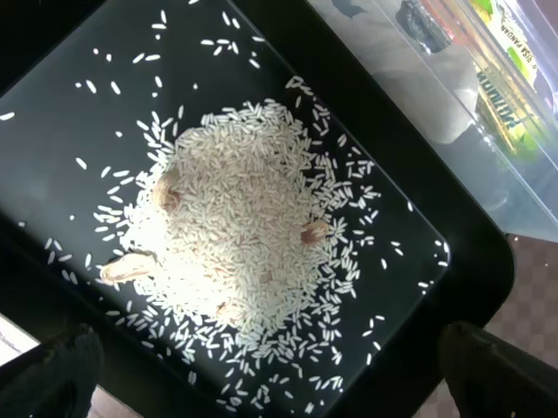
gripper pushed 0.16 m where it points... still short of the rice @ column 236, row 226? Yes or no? No
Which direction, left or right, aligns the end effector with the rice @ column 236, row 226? Left
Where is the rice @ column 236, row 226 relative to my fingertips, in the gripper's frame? Left 0.017 m, down 0.026 m and forward 0.109 m
